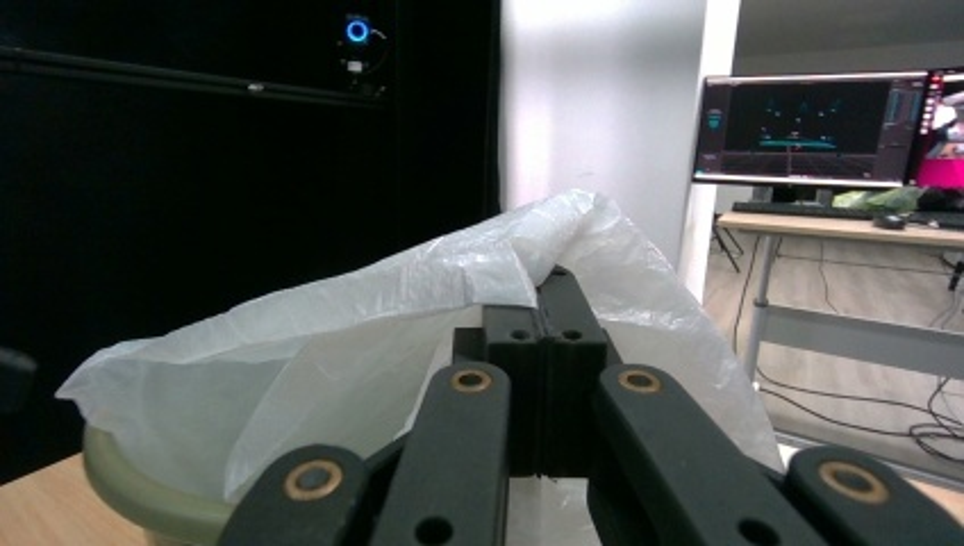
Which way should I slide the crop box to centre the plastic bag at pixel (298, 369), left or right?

left

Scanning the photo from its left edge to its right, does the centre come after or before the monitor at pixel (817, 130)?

before

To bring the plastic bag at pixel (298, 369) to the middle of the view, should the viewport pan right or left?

left

